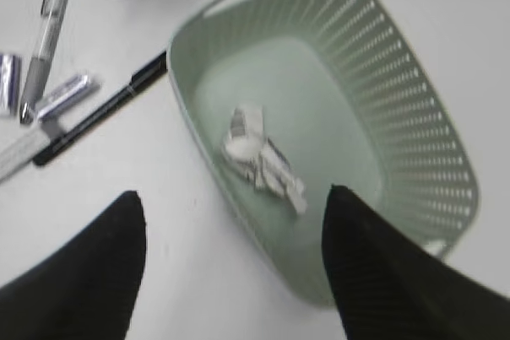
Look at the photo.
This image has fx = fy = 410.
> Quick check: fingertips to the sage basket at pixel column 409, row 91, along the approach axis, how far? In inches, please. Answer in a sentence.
The forward offset of the sage basket at pixel column 409, row 91 from the gripper's fingertips along the gripper's axis is 6.9 in.
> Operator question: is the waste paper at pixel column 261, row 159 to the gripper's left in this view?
no
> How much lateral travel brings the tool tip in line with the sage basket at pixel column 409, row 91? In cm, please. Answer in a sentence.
The sideways correction needed to align the end effector with the sage basket at pixel column 409, row 91 is 12.4 cm to the right.
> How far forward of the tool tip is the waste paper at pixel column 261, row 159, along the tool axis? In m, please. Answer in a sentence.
In the gripper's forward direction, the gap from the tips to the waste paper at pixel column 261, row 159 measures 0.181 m.
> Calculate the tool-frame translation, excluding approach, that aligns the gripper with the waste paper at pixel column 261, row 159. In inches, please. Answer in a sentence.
To center the waste paper at pixel column 261, row 159 on the tool axis, the gripper moves 0.8 in to the right and 2.9 in down.
